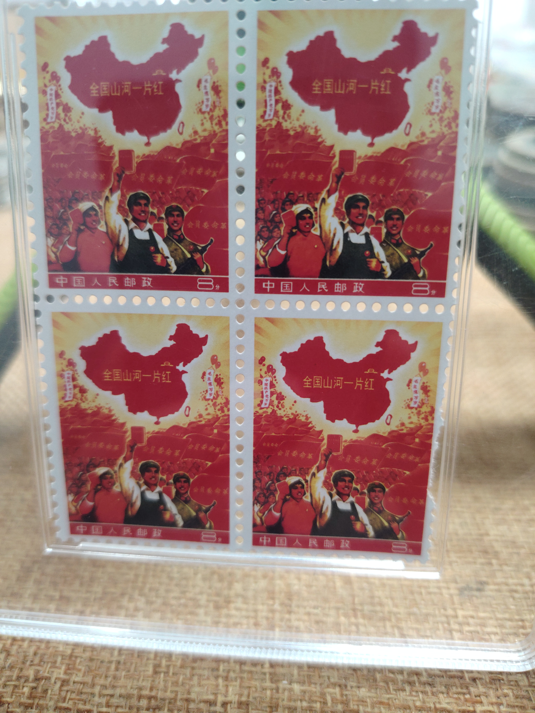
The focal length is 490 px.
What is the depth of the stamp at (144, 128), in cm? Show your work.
Edge pixels: (131, 12), (131, 289)
True size ≈ 3.9 cm
Apparent size = 289 - 12 = 277 px
Distance = focal length * true size / apparent size = 490 * 3.9 / 277 = 6.9 cm
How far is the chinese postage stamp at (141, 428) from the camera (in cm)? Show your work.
Edge pixels: (139, 314), (139, 537)
True size ≈ 3.5 cm
Apparent size = 537 - 314 = 223 px
Distance = focal length * true size / apparent size = 490 * 3.5 / 223 = 7.7 cm
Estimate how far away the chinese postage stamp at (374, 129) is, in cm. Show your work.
Edge pixels: (358, 9), (358, 295)
True size ≈ 3.9 cm
Apparent size = 295 - 9 = 286 px
Distance = focal length * true size / apparent size = 490 * 3.9 / 286 = 6.7 cm
